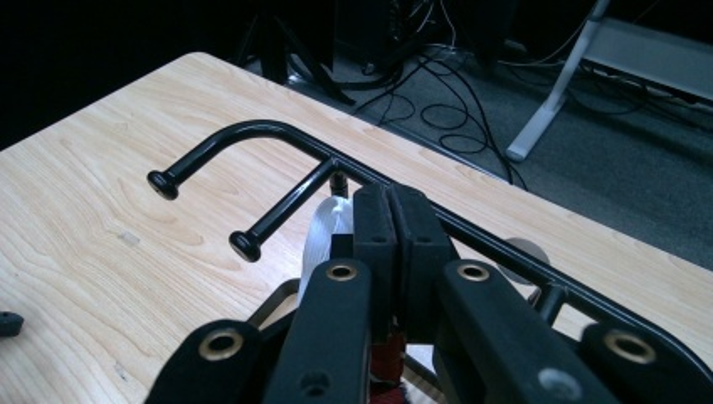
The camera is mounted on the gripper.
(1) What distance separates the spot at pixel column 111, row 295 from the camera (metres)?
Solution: Depth: 0.312m.
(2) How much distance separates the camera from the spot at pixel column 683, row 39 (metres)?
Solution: Maybe 1.169m.
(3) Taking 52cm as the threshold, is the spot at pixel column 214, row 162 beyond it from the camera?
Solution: no
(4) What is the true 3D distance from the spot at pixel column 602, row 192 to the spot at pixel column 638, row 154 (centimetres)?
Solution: About 29.0cm, straight-line.
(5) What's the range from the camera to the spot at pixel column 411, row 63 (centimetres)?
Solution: It's roughly 177.3cm from the lens.
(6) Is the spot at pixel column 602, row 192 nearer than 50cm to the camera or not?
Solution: no
